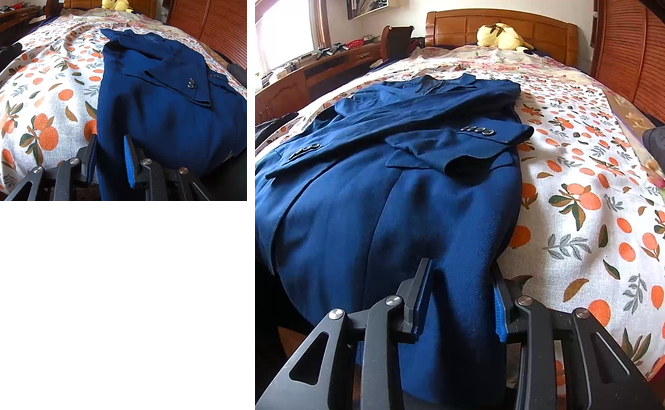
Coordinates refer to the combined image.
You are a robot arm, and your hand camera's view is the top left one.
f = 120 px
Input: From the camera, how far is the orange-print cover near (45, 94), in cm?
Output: 14.2
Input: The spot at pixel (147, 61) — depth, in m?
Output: 0.278
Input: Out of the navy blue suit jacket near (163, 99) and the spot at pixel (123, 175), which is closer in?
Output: spot at pixel (123, 175)
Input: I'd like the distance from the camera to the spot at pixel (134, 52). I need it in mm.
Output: 304
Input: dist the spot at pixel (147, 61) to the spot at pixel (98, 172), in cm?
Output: 25.5
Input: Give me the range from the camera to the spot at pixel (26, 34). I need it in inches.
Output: 19.1
